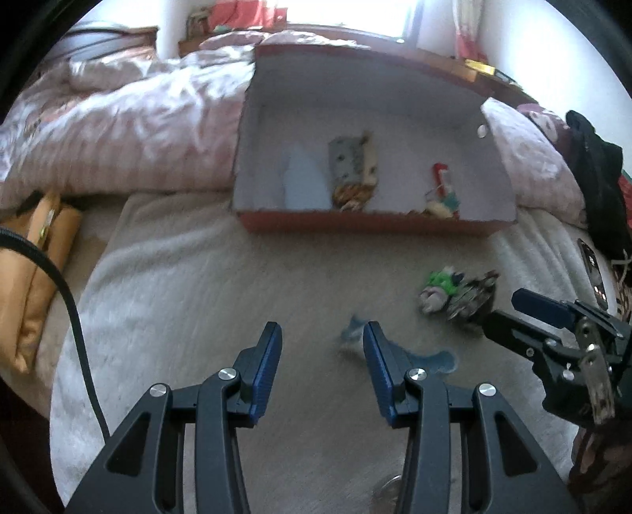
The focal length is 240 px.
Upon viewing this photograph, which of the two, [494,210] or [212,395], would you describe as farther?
[494,210]

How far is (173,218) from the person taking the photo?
0.21 m

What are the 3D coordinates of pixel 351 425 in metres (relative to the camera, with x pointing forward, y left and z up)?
(0.119, -0.018, -0.094)

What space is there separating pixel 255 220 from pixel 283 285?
55 mm

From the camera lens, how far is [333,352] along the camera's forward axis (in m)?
0.15

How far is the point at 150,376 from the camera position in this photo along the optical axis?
122mm

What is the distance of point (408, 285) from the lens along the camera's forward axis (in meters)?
0.19

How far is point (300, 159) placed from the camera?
0.22 m

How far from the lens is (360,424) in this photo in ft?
0.39

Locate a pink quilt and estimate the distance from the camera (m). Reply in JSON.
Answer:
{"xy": [138, 130], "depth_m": 0.194}

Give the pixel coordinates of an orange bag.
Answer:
[35,276]

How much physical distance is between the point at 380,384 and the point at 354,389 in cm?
6.2

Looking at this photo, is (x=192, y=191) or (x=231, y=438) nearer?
(x=231, y=438)

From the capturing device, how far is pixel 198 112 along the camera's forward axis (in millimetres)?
221

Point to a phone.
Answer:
(592, 273)

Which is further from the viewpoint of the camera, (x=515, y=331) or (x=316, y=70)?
(x=316, y=70)

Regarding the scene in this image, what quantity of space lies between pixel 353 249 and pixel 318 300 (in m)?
0.06

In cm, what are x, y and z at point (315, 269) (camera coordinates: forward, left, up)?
(18.9, 0.4, -0.4)

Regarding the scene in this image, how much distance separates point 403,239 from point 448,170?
111mm

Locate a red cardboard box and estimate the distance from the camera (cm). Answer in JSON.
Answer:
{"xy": [355, 225], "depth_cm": 19.8}

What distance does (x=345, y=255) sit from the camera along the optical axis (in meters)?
0.20
